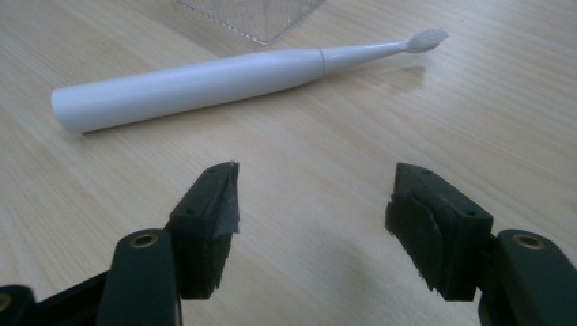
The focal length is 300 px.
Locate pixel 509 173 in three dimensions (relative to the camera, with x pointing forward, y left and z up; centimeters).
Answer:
(15.5, -11.7, -0.6)

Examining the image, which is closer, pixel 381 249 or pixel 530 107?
pixel 381 249

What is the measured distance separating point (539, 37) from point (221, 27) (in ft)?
0.75

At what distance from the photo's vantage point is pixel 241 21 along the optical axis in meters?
0.20

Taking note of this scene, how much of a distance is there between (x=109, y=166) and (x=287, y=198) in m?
0.10

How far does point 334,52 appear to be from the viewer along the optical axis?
0.18 meters

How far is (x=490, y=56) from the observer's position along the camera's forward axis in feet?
0.65

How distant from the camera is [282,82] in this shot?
0.18 metres

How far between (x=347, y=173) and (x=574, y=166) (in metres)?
0.12

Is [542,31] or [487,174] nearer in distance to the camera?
[487,174]

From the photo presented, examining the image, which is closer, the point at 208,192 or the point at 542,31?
the point at 208,192

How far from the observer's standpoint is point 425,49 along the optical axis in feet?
0.63

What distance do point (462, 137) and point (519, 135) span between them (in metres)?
0.03

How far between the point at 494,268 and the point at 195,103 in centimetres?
15.8

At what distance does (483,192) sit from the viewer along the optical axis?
5.90 inches

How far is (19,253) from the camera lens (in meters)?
0.14

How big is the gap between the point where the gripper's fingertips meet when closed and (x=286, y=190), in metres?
0.04

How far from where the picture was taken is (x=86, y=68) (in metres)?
0.20

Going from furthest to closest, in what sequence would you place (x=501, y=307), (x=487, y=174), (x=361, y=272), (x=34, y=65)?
(x=34, y=65) → (x=487, y=174) → (x=361, y=272) → (x=501, y=307)

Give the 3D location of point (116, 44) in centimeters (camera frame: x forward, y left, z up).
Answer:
(21.2, 12.4, 8.6)

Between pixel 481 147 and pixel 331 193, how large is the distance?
0.292 ft

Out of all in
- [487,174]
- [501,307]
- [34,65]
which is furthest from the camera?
[34,65]

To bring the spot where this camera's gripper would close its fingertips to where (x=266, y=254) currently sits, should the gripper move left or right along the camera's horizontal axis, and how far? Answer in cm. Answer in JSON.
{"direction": "left", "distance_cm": 1.9}

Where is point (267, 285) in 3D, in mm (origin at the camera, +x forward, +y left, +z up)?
(130, 9, -54)

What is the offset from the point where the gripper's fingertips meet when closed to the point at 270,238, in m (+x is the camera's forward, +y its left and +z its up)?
(0.028, 0.017, -0.029)

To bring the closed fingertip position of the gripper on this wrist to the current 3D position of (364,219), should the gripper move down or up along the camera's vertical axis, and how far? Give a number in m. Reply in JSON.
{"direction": "down", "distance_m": 0.021}

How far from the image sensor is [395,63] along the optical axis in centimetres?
19.7
